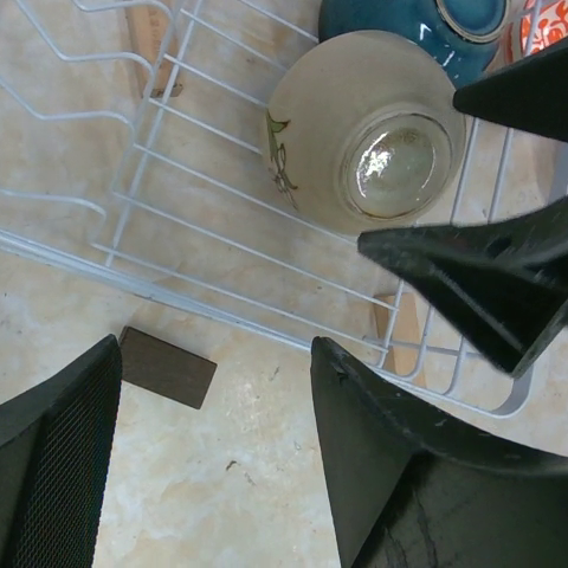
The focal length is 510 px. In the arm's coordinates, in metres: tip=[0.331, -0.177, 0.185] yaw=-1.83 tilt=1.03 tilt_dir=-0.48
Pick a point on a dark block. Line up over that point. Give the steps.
Dark block: pixel (168, 367)
Where the gripper would land: (122, 348)
Offset right in the picture ≈ 0.025 m
Offset up in the picture ≈ -0.011 m
Picture right, in the arm's axes = (cos(yaw), sin(yaw)) = (cos(-1.83), sin(-1.83)) = (-0.256, -0.967)
Picture up, in the arm's axes = (-sin(yaw), cos(yaw)) = (0.967, -0.256)
Move = offset right × picture right + offset up × picture up = 0.025 × (-0.256, -0.967) + (-0.011) × (0.967, -0.256) = (-0.017, -0.021) m
Goal = tip + move = (0.331, -0.177) + (-0.017, -0.021) = (0.314, -0.198) m
Length of the move = √((-0.017)² + (-0.021)²) = 0.027 m
Already lined up (within 0.02 m)? 0.027 ≥ 0.02, so no
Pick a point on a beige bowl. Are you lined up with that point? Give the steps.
Beige bowl: pixel (363, 129)
Where the gripper would land: (122, 348)
Offset right in the picture ≈ 0.097 m
Offset up in the picture ≈ 0.106 m
Picture right, in the arm's axes = (cos(yaw), sin(yaw)) = (cos(-1.83), sin(-1.83)) = (-0.256, -0.967)
Picture up, in the arm's axes = (-sin(yaw), cos(yaw)) = (0.967, -0.256)
Move = offset right × picture right + offset up × picture up = 0.097 × (-0.256, -0.967) + 0.106 × (0.967, -0.256) = (0.078, -0.121) m
Goal = tip + move = (0.331, -0.177) + (0.078, -0.121) = (0.409, -0.298) m
Length of the move = √(0.078² + (-0.121)²) = 0.144 m
Lined up (within 0.02 m)? 0.144 ≥ 0.02, so no
